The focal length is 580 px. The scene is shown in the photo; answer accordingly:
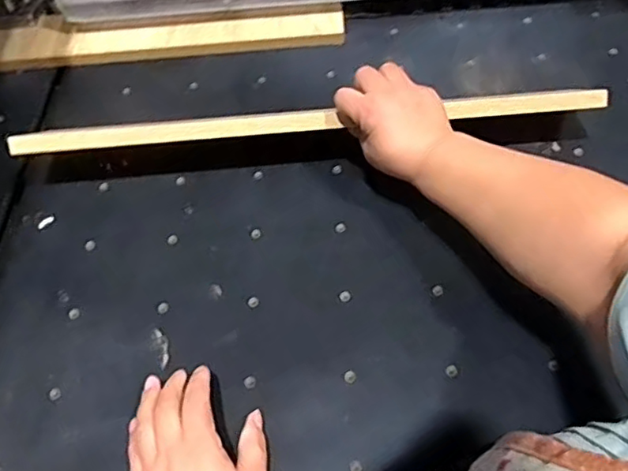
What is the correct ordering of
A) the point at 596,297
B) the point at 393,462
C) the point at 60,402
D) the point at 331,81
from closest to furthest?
1. the point at 596,297
2. the point at 393,462
3. the point at 60,402
4. the point at 331,81

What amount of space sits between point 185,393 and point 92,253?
0.207 m

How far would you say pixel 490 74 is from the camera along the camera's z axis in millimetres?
668

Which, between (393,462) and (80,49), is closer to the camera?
(393,462)

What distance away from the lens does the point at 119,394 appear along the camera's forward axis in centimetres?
48.6

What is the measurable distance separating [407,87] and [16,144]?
0.369m

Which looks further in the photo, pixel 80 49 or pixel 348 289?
pixel 80 49

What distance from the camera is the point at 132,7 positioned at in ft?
2.364

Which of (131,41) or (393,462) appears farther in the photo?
(131,41)

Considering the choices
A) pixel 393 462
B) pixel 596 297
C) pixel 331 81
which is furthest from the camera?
pixel 331 81

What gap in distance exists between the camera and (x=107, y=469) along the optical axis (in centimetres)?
45.1

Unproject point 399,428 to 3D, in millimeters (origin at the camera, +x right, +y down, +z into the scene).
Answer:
(65, 148, 445)

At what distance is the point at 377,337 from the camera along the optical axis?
0.494 metres

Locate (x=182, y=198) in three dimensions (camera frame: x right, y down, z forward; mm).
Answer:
(-134, -38, 601)

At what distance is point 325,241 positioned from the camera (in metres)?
0.556

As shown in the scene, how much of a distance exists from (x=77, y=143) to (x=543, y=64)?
20.15 inches

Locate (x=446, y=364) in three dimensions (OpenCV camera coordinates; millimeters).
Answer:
(109, 106, 477)

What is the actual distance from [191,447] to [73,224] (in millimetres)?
294

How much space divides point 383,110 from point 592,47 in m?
0.338

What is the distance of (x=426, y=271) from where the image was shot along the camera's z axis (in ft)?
1.738

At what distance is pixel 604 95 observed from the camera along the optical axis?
1.774 ft

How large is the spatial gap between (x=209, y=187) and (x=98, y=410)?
242 mm

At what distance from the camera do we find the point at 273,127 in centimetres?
55.8
